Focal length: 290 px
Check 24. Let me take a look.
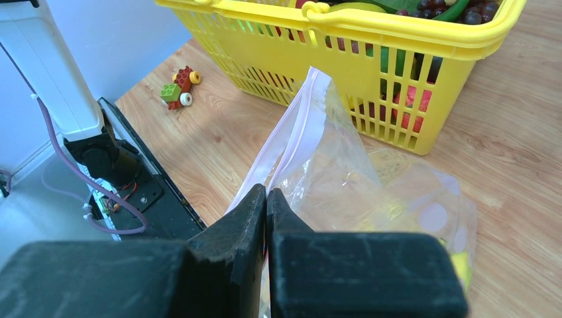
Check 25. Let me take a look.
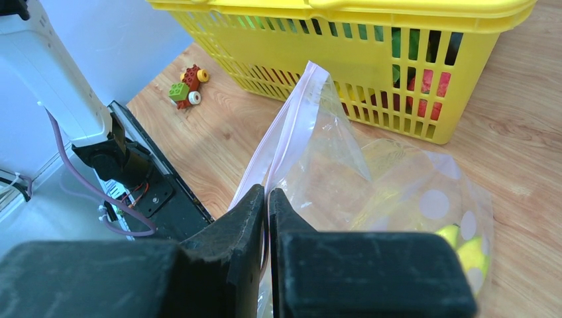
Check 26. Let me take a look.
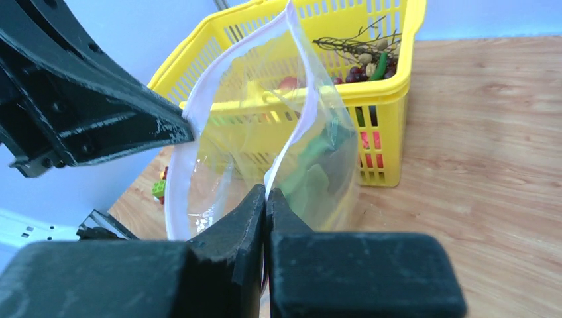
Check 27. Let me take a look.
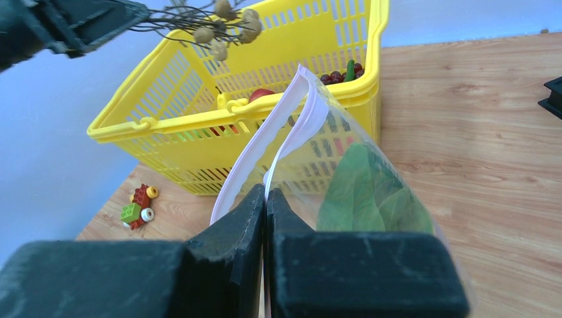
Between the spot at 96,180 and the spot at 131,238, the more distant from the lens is the spot at 96,180.
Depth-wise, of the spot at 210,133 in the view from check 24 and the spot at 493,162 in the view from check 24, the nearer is the spot at 493,162 in the view from check 24.
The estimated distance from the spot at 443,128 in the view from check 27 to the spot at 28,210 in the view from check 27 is 35 in.
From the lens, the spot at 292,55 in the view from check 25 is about 14 in away.
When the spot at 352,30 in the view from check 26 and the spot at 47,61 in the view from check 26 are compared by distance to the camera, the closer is the spot at 47,61 in the view from check 26.
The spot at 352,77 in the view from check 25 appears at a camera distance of 13 in.
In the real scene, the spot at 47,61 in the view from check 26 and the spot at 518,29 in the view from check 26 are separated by 30 in, point to point.
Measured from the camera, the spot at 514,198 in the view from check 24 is 14 in away.
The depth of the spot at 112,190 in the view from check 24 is 21 in.
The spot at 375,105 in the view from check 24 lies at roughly 14 in from the camera.
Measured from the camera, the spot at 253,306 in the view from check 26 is 4 in away.
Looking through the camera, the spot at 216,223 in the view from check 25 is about 4 in away.
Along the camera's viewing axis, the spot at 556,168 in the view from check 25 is 13 in out.
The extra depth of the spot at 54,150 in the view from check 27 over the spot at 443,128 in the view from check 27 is 8 in.
